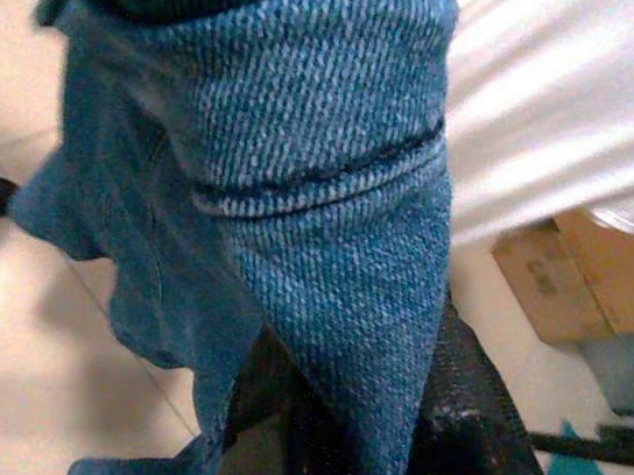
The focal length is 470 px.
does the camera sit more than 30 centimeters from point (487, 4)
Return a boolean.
True
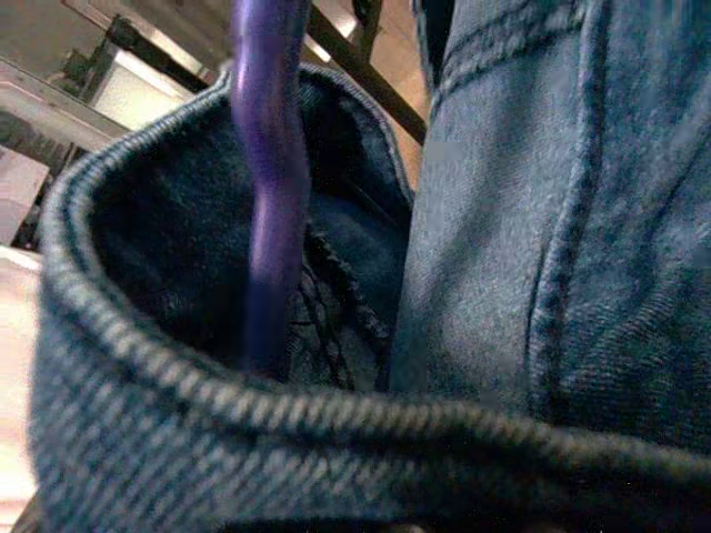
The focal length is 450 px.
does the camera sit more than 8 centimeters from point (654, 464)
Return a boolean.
False
